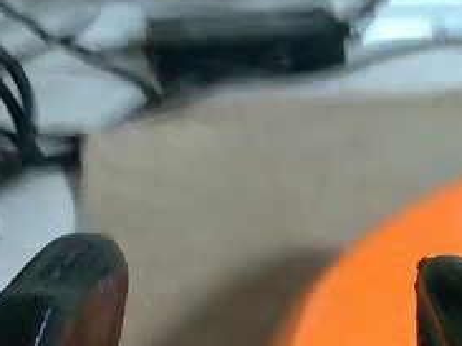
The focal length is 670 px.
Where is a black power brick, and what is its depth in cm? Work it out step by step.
Pixel: (194, 52)
Opposite edges: (147, 58), (349, 29)
Apparent size = sqrt((349 - 147)**2 + (58 - 29)**2) = 204 px
Real size ~ 13.7 cm
Distance = focal length * real size / apparent size = 670 * 13.7 / 204 = 45.0 cm
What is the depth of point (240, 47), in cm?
43.9
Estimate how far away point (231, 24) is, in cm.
45.2
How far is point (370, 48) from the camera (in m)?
0.481
